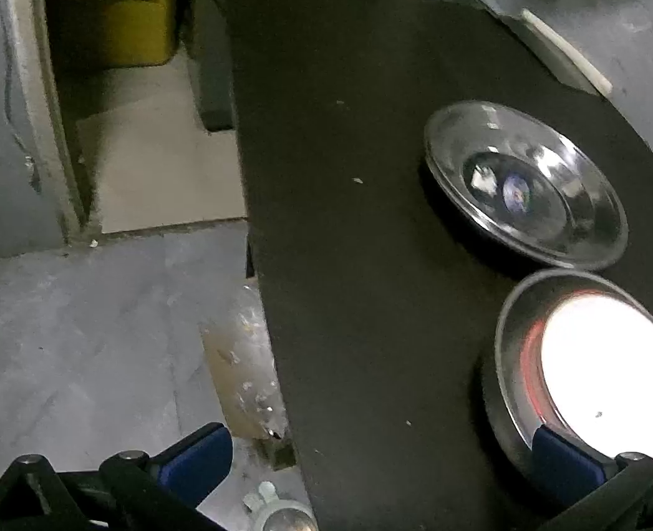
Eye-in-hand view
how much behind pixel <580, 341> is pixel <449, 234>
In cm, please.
~10.8 cm
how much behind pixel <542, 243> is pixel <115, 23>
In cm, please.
~113.4 cm
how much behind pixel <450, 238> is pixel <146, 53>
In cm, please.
~129.1 cm
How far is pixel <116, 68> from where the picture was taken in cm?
~161.2 cm
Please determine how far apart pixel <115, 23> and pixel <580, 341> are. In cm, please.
~179.5 cm
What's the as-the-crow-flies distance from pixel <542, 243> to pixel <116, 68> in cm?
~182.9 cm
